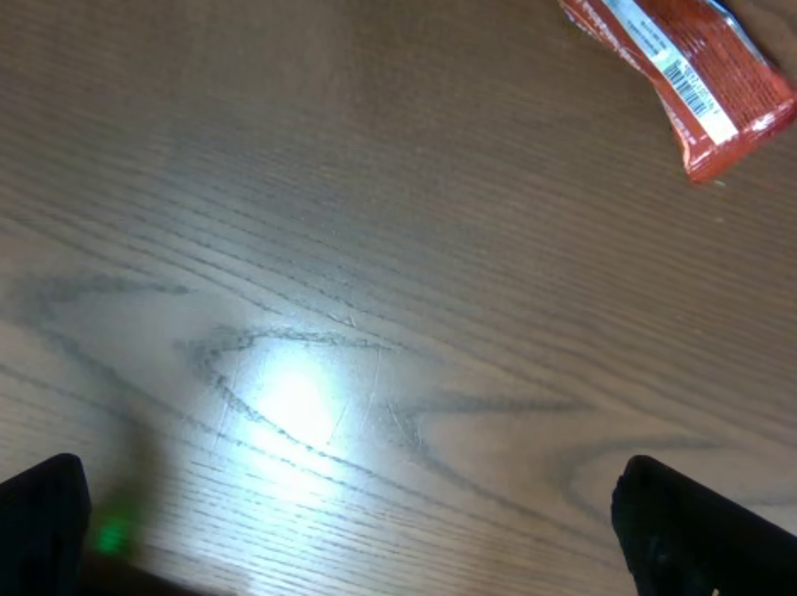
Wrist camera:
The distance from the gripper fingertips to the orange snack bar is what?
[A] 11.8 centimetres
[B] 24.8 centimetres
[B]

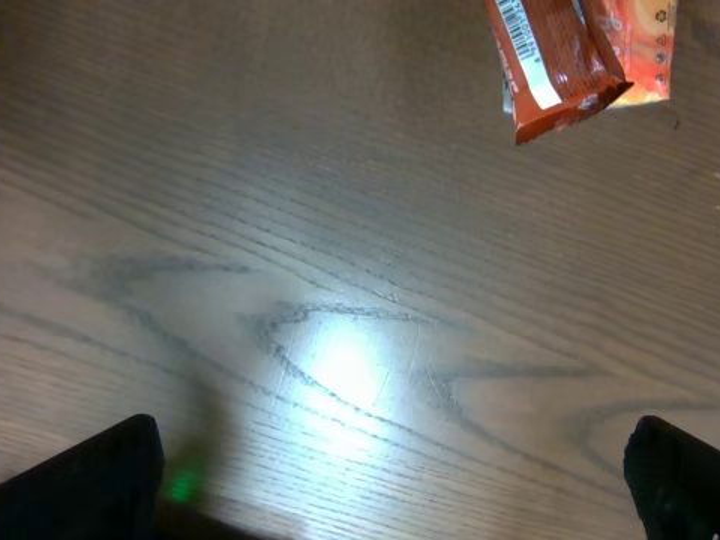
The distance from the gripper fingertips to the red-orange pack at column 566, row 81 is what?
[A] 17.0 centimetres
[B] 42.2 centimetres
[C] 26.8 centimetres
[A]

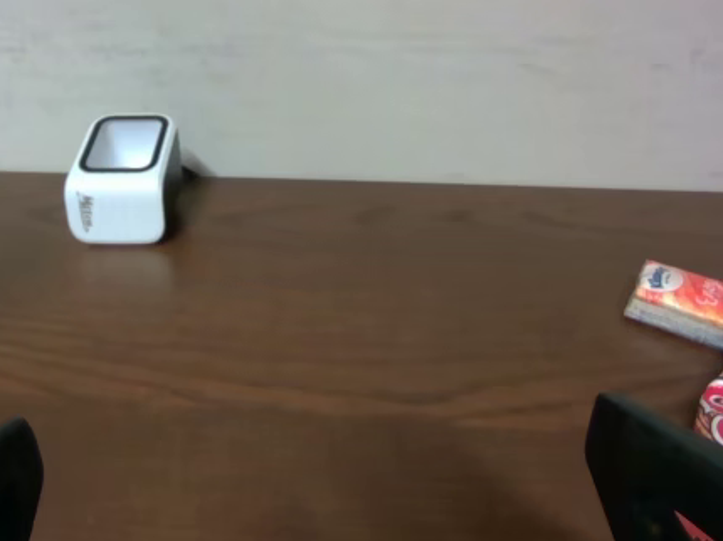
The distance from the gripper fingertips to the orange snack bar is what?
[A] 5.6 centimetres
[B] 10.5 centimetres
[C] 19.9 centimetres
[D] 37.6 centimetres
[D]

